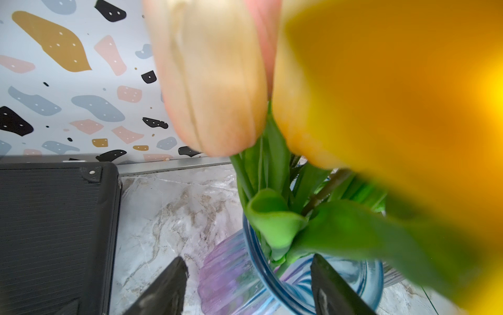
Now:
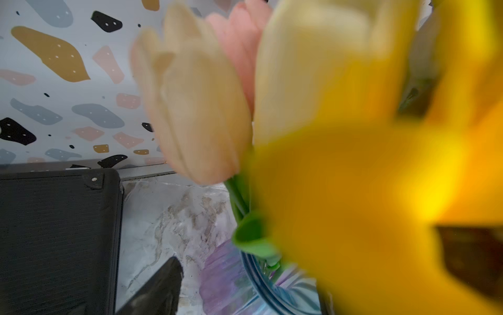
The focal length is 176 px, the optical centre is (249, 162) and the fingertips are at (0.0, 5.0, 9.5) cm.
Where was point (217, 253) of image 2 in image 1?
[216, 251]
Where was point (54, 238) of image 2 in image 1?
[47, 231]
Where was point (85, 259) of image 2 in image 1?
[79, 253]
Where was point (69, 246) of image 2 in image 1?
[64, 239]
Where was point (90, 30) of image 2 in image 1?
[93, 19]
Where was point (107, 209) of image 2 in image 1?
[104, 202]
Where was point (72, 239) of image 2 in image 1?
[67, 232]
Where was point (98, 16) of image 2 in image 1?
[102, 5]
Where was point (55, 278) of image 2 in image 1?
[47, 272]
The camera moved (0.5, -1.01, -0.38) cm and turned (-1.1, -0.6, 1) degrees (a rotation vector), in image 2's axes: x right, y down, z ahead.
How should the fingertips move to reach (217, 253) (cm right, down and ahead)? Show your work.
Same point in image 1: (216, 251)
Lens distortion: small
Without the rotation = (216, 251) rotated by (1.1, 0.6, -1) degrees = (220, 247)
Parallax in y = 247 - 253 = -6 px, too small to triangulate
Estimated depth: about 29.5 cm
Right of the camera: about -5.3 cm
Down from the camera: about 14.3 cm
Offset = (right, down, depth) - fingertips = (-5.3, 14.3, 29.5) - (0.0, 5.0, 9.5) = (-5.3, 9.3, 20.0) cm
Between the fingers? no
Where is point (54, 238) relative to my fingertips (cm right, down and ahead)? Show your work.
Same point in image 1: (47, 231)
Lens distortion: small
Without the rotation = (47, 231) rotated by (1.1, 0.6, -1) degrees = (54, 230)
Parallax in y = 230 - 238 = -8 px, too small to triangulate
Estimated depth: about 19.8 cm
Right of the camera: about -22.1 cm
Down from the camera: about 8.0 cm
Offset = (right, down, depth) - fingertips = (-22.1, 8.0, 19.8) - (0.0, 5.0, 9.5) = (-22.1, 3.0, 10.3) cm
Between the fingers? no
